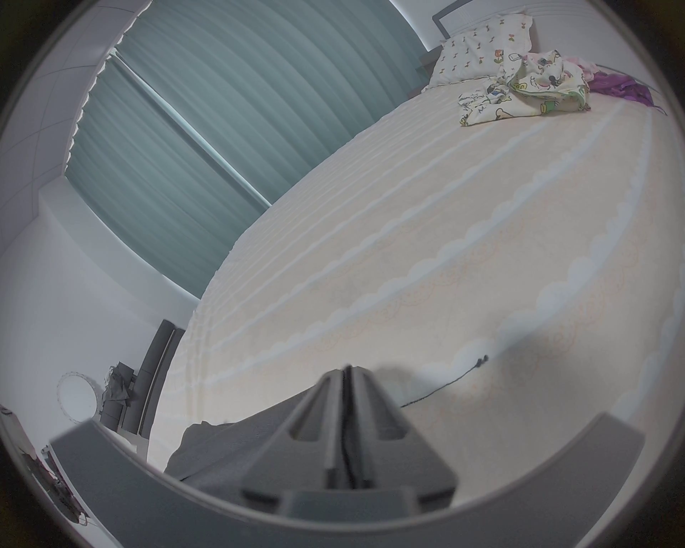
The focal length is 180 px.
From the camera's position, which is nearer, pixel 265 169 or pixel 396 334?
pixel 396 334

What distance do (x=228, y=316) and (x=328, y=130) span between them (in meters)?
1.389

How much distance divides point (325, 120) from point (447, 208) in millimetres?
1415

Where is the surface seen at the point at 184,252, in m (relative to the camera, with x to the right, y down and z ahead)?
(-1.616, -0.232, 1.539)

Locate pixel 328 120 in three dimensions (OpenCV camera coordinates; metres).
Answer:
(-0.099, -1.111, 1.086)

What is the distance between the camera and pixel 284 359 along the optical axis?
0.572ft

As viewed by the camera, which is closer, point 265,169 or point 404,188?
point 404,188

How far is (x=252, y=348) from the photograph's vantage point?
0.225 metres

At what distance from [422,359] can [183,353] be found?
2.307 ft

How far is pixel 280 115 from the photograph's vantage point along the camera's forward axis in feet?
3.329

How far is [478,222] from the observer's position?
0.128 metres

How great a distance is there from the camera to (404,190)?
22.5 cm

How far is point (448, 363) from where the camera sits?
0.090 m

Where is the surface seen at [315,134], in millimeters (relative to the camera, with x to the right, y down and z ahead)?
(-192, -1024, 1142)

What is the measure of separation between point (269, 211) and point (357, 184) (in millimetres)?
841

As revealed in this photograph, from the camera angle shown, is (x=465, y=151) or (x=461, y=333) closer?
(x=461, y=333)

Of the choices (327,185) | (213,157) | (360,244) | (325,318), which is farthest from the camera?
(213,157)

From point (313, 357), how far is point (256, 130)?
5.090 ft

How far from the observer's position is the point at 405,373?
10.2cm

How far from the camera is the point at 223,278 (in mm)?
692

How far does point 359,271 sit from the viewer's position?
186 mm

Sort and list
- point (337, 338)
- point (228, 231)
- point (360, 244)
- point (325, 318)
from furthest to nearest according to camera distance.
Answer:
point (228, 231), point (360, 244), point (325, 318), point (337, 338)

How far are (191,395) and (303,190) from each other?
2.481 ft
